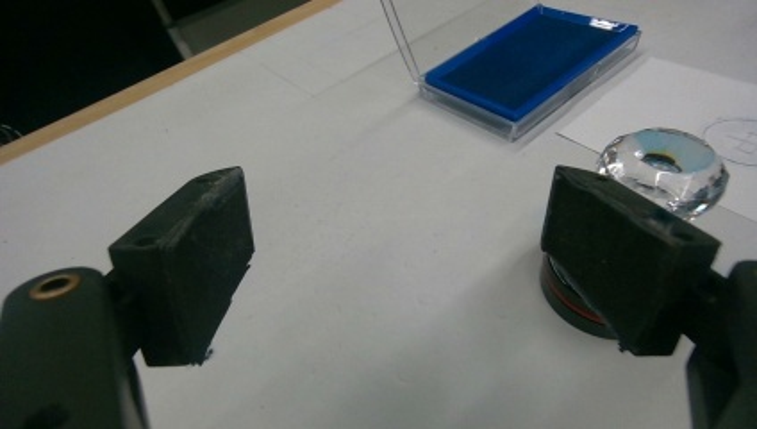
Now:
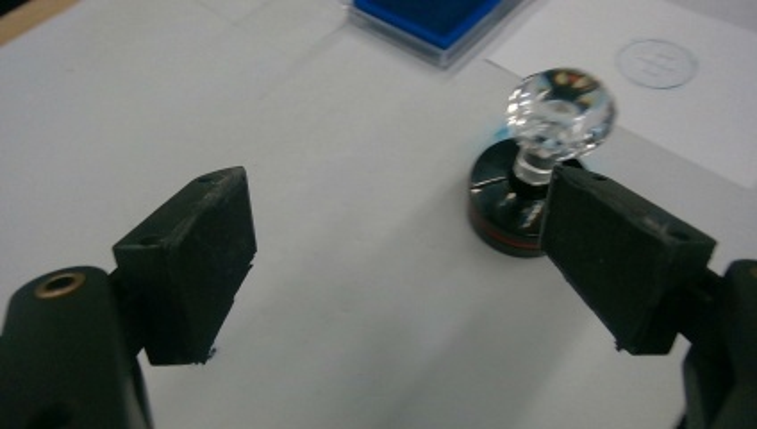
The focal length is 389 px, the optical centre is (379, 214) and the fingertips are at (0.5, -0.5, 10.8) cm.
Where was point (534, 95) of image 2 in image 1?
[629, 154]
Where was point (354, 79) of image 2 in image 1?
[422, 147]
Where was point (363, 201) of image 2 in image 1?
[426, 263]
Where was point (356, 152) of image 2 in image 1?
[421, 215]
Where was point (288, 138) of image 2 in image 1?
[353, 198]
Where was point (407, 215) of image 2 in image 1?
[474, 281]
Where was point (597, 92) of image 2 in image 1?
[705, 150]
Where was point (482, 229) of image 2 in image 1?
[558, 301]
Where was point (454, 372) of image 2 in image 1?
out of view
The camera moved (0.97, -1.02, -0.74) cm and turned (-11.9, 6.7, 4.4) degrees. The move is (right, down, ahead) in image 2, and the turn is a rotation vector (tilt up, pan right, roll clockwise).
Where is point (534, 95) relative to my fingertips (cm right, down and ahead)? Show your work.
Match in image 1: (629, 154)
Lens distortion: small
With the camera's turn undone = (629, 154) rotated by (11.9, -6.7, -4.4) degrees = (573, 57)
Disparity in x = 573 - 534 = 39 px
Pixels from centre = 573 - 379 = 194 px
Depth = (focal length * move right - pixels from centre * move ahead) / disparity = (389 * 0.97 - 194 * (-0.74)) / 39 = (377.33 - (-143.56)) / 39 = 520.89 / 39 = 13.4 cm
Right of the camera = (x - centre x) * depth / focal length = (534 - 379) * 13.4 / 389 = 5.3 cm
Down from the camera = (y - centre y) * depth / focal length = (95 - 214) * 13.4 / 389 = -4.1 cm
From the fingertips = (right, down, depth) - fingertips = (5.3, -4.1, 13.4) - (0.5, -0.5, 10.8) = (4.8, -3.6, 2.6) cm
Between the fingers? no
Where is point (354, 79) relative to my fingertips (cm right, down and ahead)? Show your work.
Match in image 1: (422, 147)
Lens distortion: small
With the camera's turn undone = (422, 147) rotated by (11.9, -6.7, -4.4) degrees = (369, 58)
Disparity in y = 58 - 79 = -21 px
Pixels from centre = 58 - 214 = -156 px
Depth = (focal length * move down - pixels from centre * move ahead) / disparity = (389 * (-1.02) - (-156) * (-0.74)) / (-21) = (-396.78 - 115.44) / (-21) = -512.22 / (-21) = 24.4 cm
Right of the camera = (x - centre x) * depth / focal length = (354 - 379) * 24.4 / 389 = -1.6 cm
Down from the camera = (y - centre y) * depth / focal length = (79 - 214) * 24.4 / 389 = -8.5 cm
From the fingertips = (right, down, depth) - fingertips = (-1.6, -8.5, 24.4) - (0.5, -0.5, 10.8) = (-2.1, -8.0, 13.6) cm
Between the fingers? no
